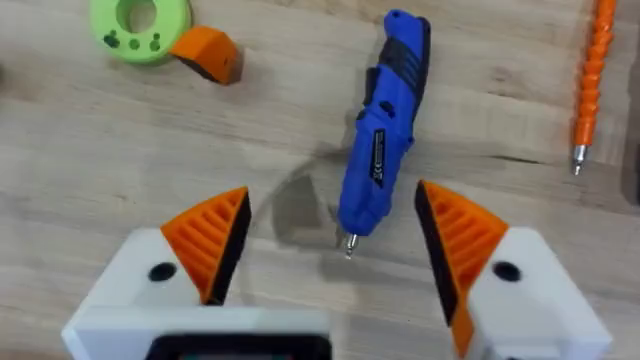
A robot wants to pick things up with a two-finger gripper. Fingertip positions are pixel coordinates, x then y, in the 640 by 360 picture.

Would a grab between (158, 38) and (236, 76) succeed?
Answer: Yes

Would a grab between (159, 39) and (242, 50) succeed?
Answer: Yes

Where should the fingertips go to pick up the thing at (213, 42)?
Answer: [[168, 63], [231, 30]]

